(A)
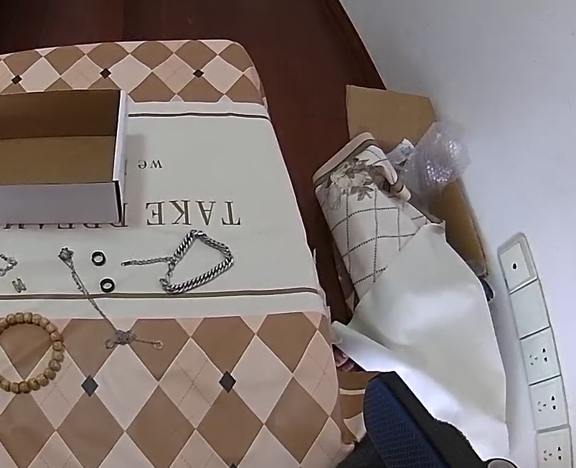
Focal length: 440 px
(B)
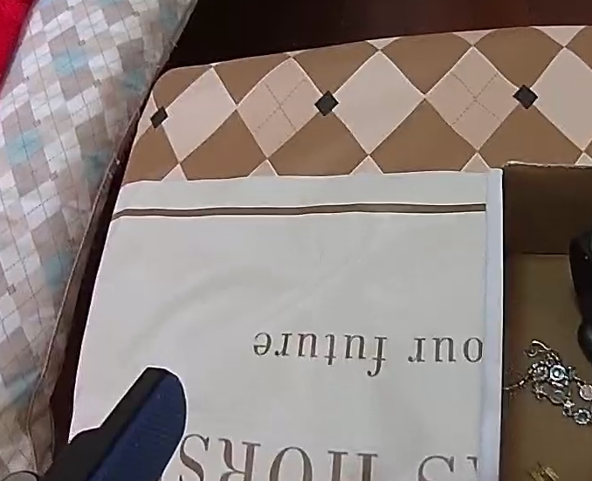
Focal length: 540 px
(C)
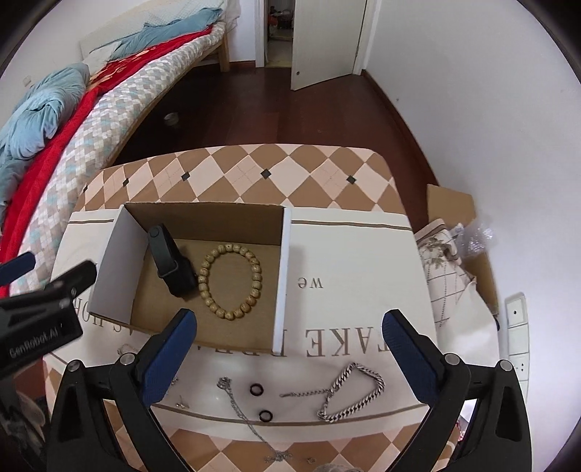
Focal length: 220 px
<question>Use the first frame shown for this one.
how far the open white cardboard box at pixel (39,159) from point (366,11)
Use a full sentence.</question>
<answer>The segment joining the open white cardboard box at pixel (39,159) and point (366,11) has a length of 1.187 m.</answer>
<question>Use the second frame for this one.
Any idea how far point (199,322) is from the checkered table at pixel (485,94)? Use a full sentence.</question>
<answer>The 3D distance between point (199,322) and the checkered table at pixel (485,94) comes to 0.209 m.</answer>
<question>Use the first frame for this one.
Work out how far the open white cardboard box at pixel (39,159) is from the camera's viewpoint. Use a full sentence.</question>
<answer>Along the camera's viewing axis, the open white cardboard box at pixel (39,159) is 0.427 m out.</answer>
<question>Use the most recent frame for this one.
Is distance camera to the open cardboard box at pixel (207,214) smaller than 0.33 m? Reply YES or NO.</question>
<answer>YES</answer>
